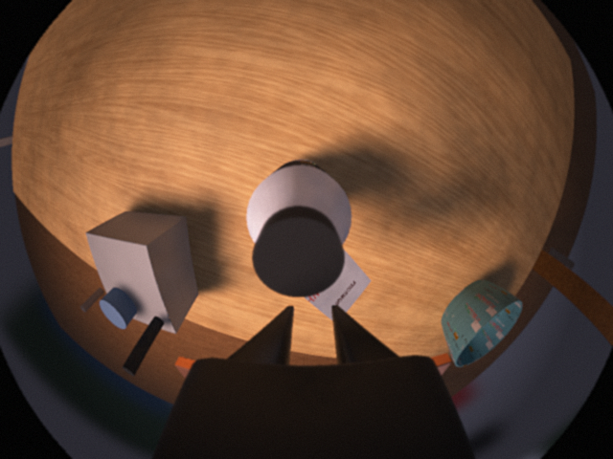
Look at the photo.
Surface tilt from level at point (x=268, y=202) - 62 deg
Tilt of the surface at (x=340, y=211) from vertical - 28 deg
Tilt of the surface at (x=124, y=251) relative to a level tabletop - 0 deg
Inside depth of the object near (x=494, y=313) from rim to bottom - 7.7 cm
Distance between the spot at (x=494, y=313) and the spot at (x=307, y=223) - 28.4 cm
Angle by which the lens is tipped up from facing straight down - 22 deg
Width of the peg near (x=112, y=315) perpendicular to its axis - 3.9 cm
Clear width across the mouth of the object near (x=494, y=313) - 13.7 cm
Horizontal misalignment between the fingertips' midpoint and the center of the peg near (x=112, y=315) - 20.6 cm
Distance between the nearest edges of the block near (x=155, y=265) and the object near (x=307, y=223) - 9.6 cm
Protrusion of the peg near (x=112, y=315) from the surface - 2.3 cm
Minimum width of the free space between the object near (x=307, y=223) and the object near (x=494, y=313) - 24.2 cm
